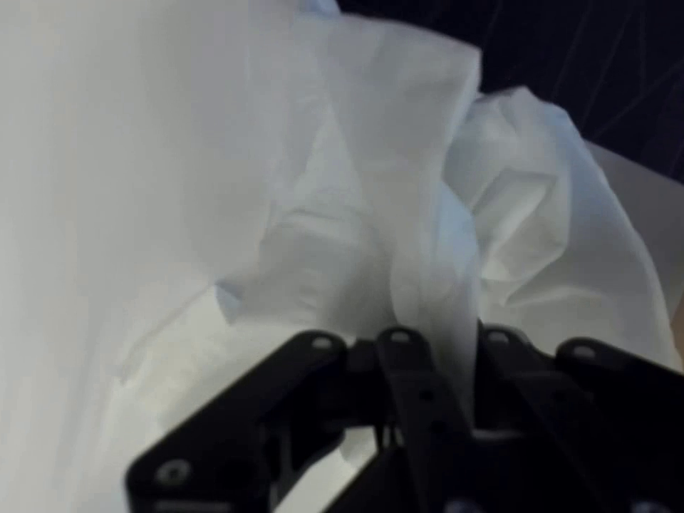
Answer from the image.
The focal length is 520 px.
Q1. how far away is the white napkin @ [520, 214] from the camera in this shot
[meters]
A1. 0.155 meters

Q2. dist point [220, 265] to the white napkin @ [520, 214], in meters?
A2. 0.102 meters

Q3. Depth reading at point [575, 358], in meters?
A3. 0.118 meters

